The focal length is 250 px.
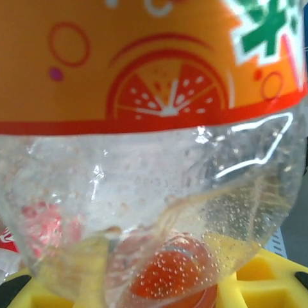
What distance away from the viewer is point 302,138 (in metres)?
0.339

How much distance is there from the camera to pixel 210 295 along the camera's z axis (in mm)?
58

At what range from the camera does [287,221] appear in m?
0.459

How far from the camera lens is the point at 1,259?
0.192m
